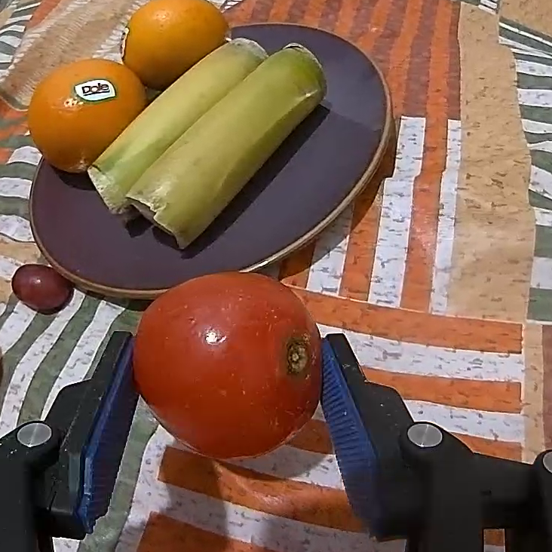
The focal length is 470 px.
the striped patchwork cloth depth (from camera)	15.2 centimeters
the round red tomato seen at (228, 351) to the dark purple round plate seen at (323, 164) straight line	11.9 centimeters
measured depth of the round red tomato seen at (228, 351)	9.7 centimeters
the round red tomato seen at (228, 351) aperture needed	4.3 centimeters
